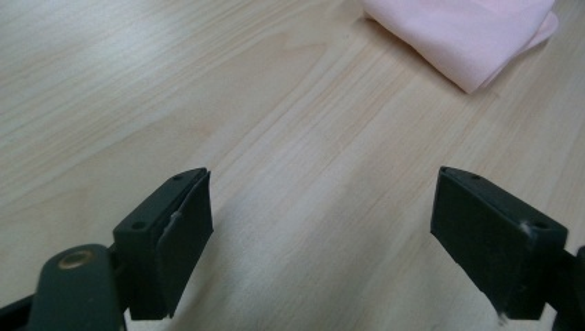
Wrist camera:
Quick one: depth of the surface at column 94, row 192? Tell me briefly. The depth is 11.6 centimetres.
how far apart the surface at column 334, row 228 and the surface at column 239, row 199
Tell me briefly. The distance is about 3.9 centimetres.
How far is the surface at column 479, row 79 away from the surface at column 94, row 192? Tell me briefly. Around 18.0 centimetres.
